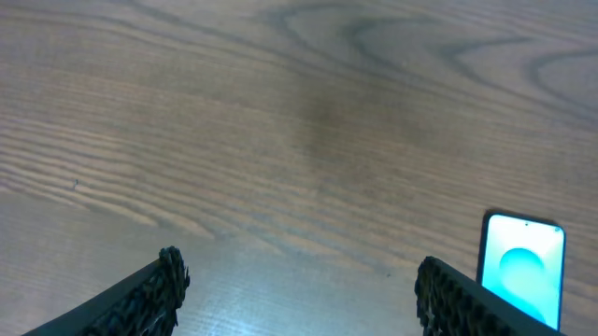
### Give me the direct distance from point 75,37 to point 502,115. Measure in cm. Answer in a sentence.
In the real scene, point 75,37 and point 502,115 are separated by 48.5 cm, point to point.

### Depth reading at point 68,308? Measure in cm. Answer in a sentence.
The depth of point 68,308 is 29.4 cm.

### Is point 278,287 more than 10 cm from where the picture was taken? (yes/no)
Yes.

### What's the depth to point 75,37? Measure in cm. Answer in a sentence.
The z-distance from the camera to point 75,37 is 34.6 cm.

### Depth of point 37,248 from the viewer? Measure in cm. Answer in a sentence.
Point 37,248 sits 30.4 cm from the camera.

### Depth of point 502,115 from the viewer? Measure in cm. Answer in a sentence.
The camera is separated from point 502,115 by 32.2 cm.

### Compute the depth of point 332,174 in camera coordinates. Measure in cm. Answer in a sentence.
The depth of point 332,174 is 31.4 cm.

